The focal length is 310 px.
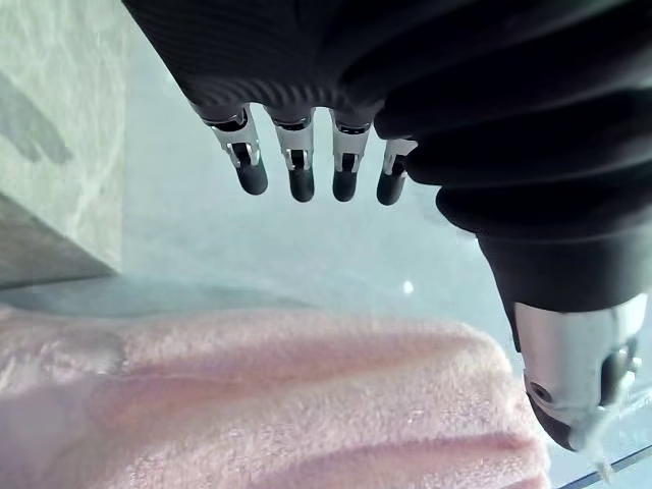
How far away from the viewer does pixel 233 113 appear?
0.097 metres

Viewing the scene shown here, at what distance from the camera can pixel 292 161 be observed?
15.7 cm

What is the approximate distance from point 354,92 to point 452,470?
204 mm

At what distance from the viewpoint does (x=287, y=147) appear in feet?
0.475

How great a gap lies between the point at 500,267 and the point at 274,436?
155 mm

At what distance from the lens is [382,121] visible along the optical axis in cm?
6.2

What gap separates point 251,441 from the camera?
16.3cm

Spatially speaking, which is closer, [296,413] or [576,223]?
[576,223]

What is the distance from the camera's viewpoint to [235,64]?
6.5 centimetres

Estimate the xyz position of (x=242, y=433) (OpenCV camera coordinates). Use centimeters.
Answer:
(-4.9, 9.6, 16.4)

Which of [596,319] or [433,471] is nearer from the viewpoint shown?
[596,319]

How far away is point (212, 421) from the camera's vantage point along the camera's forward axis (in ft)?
0.541

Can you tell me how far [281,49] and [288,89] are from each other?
0.012 metres

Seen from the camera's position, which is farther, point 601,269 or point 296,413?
point 296,413

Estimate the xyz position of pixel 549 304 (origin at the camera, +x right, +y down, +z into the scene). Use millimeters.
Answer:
(44, 10, 63)

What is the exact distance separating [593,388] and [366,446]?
13.5 cm

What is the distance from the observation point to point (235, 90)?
0.075 m
